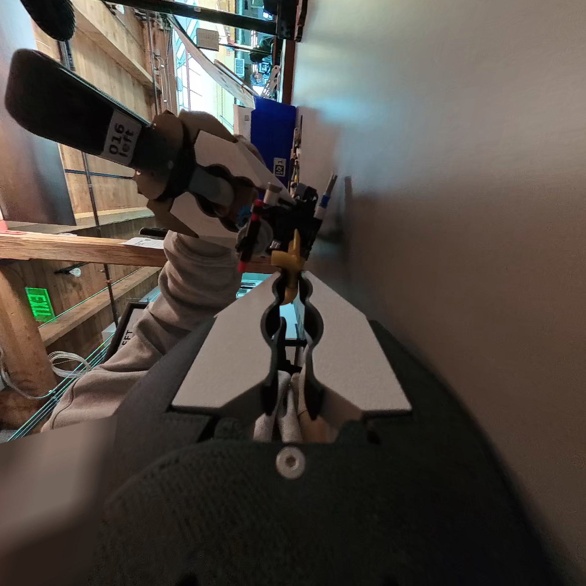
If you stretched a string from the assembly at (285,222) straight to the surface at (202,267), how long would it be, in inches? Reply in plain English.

The actual distance between the assembly at (285,222) and the surface at (202,267) is close to 9.3 inches.

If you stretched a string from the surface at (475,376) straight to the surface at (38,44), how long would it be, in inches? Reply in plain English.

The actual distance between the surface at (475,376) and the surface at (38,44) is close to 181.1 inches.

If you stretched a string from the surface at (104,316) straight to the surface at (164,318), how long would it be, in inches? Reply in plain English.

The actual distance between the surface at (104,316) and the surface at (164,318) is close to 193.2 inches.

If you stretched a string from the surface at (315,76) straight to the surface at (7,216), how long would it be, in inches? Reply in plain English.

The actual distance between the surface at (315,76) and the surface at (7,216) is close to 116.0 inches.

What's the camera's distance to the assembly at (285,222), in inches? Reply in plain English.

Measured from the camera, the assembly at (285,222) is 6.4 inches away.

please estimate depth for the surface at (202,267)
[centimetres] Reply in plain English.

Measured from the camera, the surface at (202,267) is 36.2 centimetres away.

